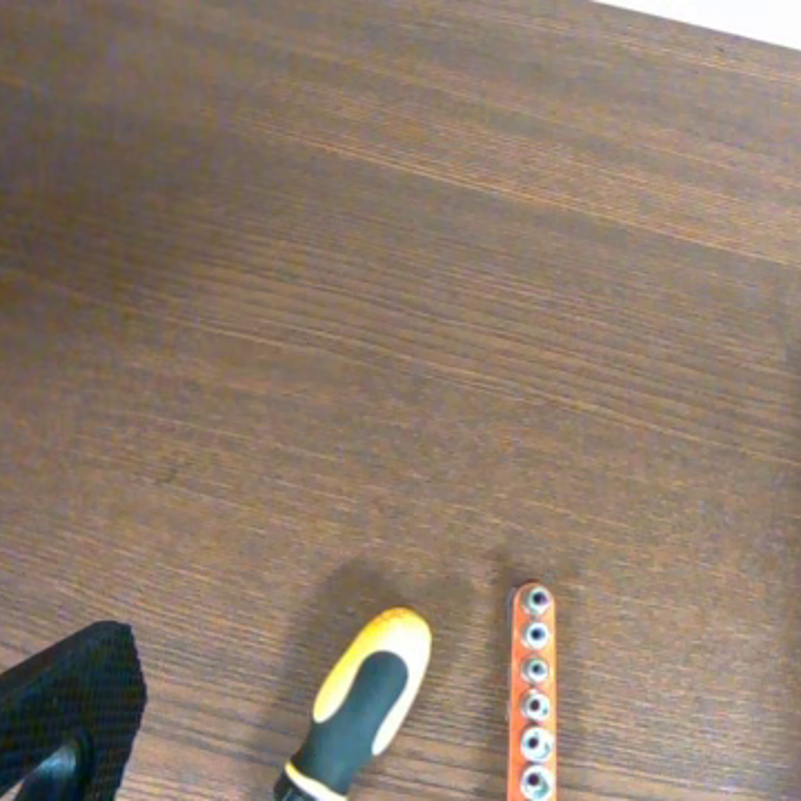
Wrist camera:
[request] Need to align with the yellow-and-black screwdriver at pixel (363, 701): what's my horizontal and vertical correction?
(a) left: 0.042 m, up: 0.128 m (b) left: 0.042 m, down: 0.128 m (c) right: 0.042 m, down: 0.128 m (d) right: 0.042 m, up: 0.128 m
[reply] b
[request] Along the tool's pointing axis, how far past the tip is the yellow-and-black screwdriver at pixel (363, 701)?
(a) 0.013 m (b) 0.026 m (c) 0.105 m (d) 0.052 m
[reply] c
